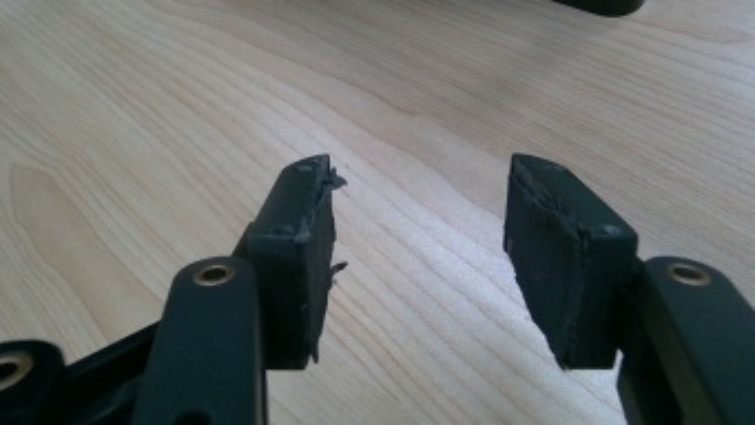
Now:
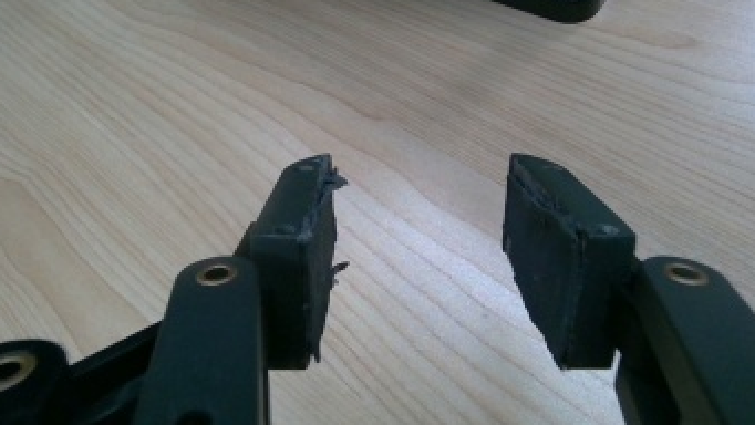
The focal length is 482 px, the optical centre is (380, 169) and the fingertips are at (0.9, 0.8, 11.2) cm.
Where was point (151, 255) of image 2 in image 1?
[180, 249]
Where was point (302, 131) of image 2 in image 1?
[334, 125]
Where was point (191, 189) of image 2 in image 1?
[220, 182]
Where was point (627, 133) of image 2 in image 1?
[676, 131]
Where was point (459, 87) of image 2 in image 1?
[497, 82]
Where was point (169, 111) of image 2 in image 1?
[198, 104]
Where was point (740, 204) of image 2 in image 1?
out of view
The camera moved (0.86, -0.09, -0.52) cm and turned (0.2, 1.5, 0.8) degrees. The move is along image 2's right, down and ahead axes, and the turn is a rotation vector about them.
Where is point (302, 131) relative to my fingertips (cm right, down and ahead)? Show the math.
In image 1: (334, 125)
Lens distortion: small
Without the rotation = (334, 125) rotated by (-0.2, -1.5, -0.8) degrees = (321, 127)
Parallax in x = 321 − 302 = 19 px
Pixels from centre = 321 − 380 = -59 px
Depth = (focal length × move right − pixels from centre × move ahead) / parallax = (482 × 0.86 − (-59) × (-0.52)) / 19 = (414.52 − 30.68) / 19 = 383.84 / 19 = 20.2 cm
Right of the camera = (x − centre x) × depth / focal length = (302 − 380) × 20.2 / 482 = -3.3 cm
Down from the camera = (y − centre y) × depth / focal length = (131 − 169) × 20.2 / 482 = -1.6 cm
Offset = (right, down, depth) − fingertips = (-3.3, -1.6, 20.2) − (0.9, 0.8, 11.2) = (-4.2, -2.4, 9.0) cm
Between the fingers? no
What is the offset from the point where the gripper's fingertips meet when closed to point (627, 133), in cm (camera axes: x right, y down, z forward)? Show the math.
In image 1: (676, 131)
Lens distortion: small
Without the rotation = (676, 131) rotated by (-0.2, -1.5, -0.8) degrees = (658, 129)
Parallax in x = 658 − 627 = 31 px
Pixels from centre = 658 − 380 = 278 px
Depth = (focal length × move right − pixels from centre × move ahead) / parallax = (482 × 0.86 − 278 × (-0.52)) / 31 = (414.52 − (-144.56)) / 31 = 559.08 / 31 = 18.0 cm
Right of the camera = (x − centre x) × depth / focal length = (627 − 380) × 18.0 / 482 = 9.2 cm
Down from the camera = (y − centre y) × depth / focal length = (133 − 169) × 18.0 / 482 = -1.3 cm
Offset = (right, down, depth) − fingertips = (9.2, -1.3, 18.0) − (0.9, 0.8, 11.2) = (8.3, -2.1, 6.8) cm
Between the fingers? no
